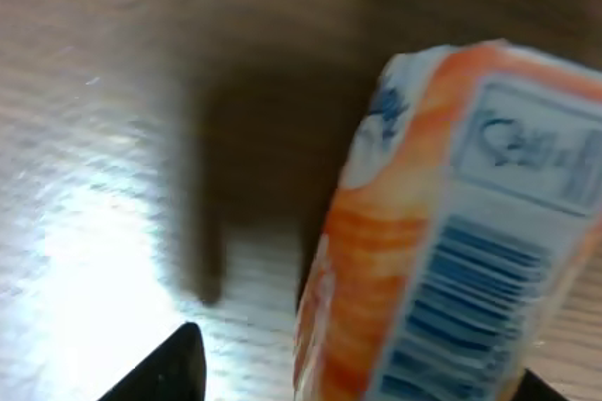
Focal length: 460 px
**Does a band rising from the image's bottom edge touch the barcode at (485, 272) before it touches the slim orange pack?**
yes

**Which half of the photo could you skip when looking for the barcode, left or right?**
left

